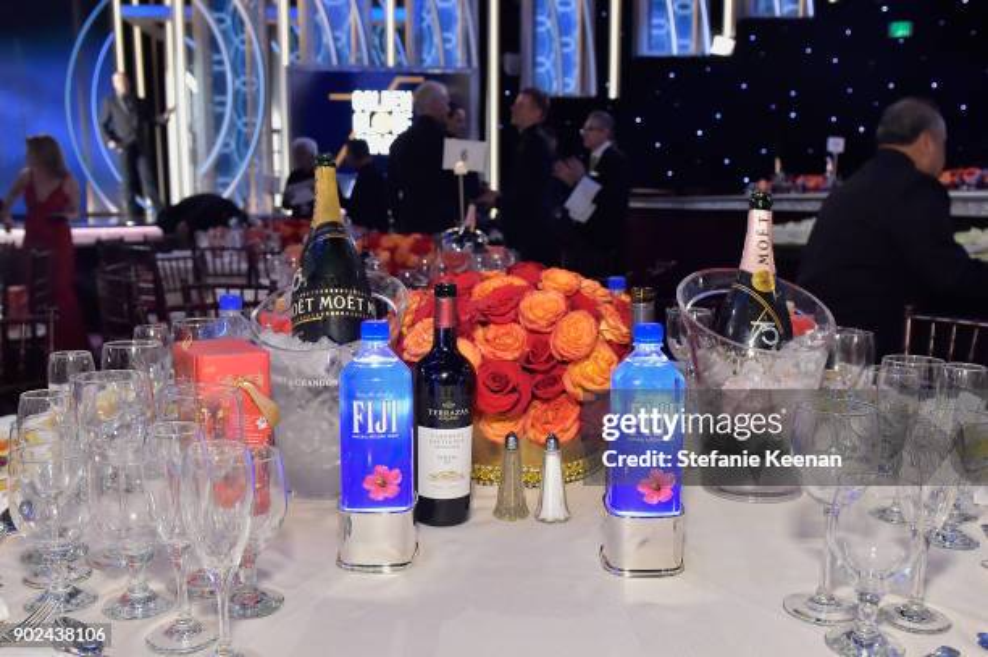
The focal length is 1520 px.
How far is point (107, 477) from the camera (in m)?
1.550
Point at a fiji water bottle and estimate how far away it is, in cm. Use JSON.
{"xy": [644, 431], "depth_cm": 167.0}
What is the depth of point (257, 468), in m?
1.515
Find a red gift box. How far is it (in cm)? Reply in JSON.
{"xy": [233, 373], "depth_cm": 181.1}
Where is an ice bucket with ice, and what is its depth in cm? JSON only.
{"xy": [753, 380], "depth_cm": 189.7}
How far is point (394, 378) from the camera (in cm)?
168.2
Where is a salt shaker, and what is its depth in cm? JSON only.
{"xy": [552, 486], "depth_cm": 185.2}
